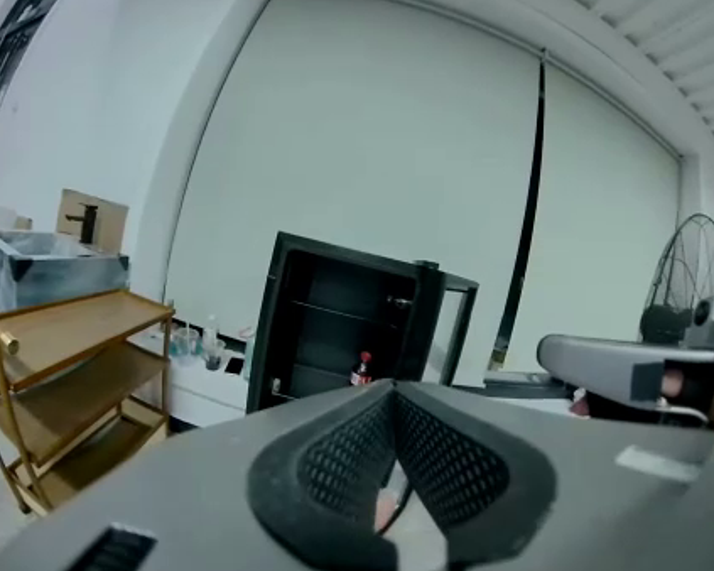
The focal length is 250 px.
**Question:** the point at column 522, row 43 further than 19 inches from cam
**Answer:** yes

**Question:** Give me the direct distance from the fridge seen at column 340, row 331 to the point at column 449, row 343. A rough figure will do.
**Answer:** 15 inches

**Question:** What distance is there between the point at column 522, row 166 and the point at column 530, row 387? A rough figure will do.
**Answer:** 56 inches

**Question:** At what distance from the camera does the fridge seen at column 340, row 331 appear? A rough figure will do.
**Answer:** 36 inches

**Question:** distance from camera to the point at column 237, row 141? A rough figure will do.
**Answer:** 43 inches

